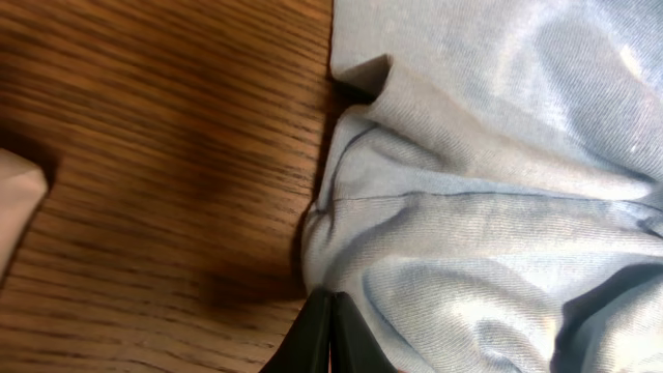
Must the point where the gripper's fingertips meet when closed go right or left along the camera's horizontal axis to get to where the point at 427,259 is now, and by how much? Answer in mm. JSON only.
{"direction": "right", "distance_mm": 30}

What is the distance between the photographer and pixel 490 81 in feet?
0.341

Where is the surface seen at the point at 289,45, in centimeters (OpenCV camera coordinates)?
(-1.2, -4.0, 9.4)

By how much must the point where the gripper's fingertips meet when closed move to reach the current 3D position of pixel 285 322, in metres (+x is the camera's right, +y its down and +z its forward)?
(-0.014, 0.008, 0.008)

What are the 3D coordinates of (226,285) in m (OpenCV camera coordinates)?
(-0.031, 0.029, 0.099)

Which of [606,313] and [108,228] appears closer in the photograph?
[108,228]

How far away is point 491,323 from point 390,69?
0.086 meters

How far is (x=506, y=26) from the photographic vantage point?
0.334ft

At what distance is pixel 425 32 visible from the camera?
10.0 cm

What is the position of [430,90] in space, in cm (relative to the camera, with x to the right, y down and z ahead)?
(2.5, -2.5, 8.7)

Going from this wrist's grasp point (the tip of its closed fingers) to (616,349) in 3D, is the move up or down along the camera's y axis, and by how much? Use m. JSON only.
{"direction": "down", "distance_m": 0.019}

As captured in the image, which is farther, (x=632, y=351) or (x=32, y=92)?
(x=632, y=351)

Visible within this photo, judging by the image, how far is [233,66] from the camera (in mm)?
92

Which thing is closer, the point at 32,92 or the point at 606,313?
the point at 32,92

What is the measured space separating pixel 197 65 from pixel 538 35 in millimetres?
103

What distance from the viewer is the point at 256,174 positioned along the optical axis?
9.7 centimetres

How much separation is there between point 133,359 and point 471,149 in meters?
0.112

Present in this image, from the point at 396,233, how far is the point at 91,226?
3.31 inches

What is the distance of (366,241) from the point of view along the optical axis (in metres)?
0.099

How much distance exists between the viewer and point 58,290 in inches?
3.54

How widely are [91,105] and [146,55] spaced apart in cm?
1.9

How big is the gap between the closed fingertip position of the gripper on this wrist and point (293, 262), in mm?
17

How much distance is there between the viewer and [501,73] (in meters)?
0.104

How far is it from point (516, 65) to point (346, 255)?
79 millimetres

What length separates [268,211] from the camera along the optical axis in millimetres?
99
